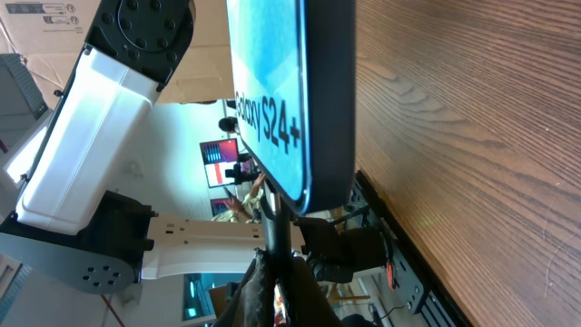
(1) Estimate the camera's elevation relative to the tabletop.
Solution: 9.3 inches
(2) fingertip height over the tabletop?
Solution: 8.8 inches
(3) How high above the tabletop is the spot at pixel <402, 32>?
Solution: 0.0 inches
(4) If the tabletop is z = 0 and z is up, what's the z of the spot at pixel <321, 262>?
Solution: 5.5 inches
